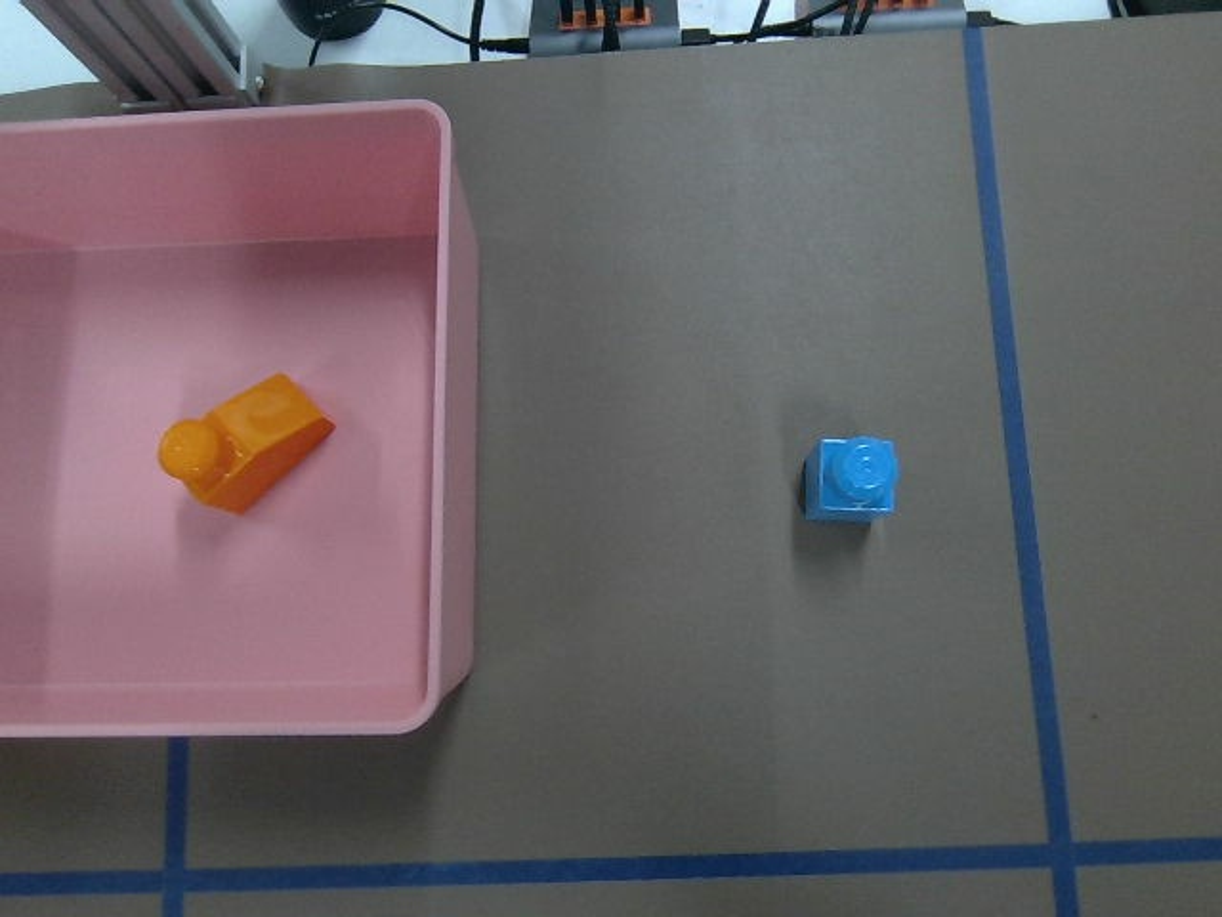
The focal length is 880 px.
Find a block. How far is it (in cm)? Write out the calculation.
Location: (231, 453)
Endpoints: (188, 487), (297, 386)
Span in pixels = sqrt((297 - 188)**2 + (487 - 386)**2) = 149 px
Actual span ~ 6.7 cm
Distance from the camera = focal length * actual span / span in pixels = 880 * 6.7 / 149 = 39.6 cm
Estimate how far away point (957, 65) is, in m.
0.449
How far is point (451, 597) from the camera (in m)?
0.337
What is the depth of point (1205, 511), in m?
0.400
